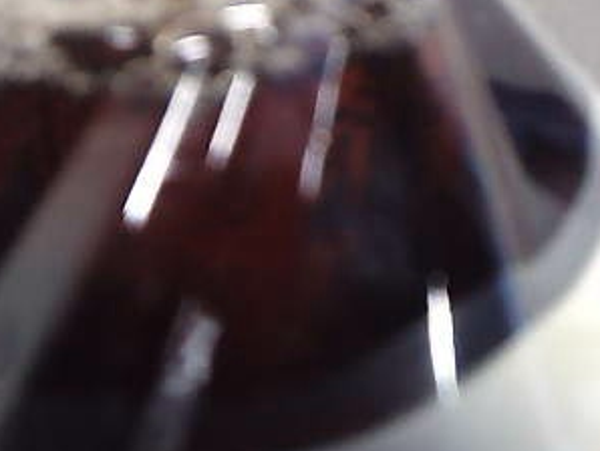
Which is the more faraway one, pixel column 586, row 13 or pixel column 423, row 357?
pixel column 586, row 13
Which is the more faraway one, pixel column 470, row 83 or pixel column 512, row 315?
pixel column 470, row 83
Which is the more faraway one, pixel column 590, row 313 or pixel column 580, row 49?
pixel column 580, row 49
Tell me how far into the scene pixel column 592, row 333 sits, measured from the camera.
about 27.9 cm
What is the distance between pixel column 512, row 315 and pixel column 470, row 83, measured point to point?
about 14.1 cm
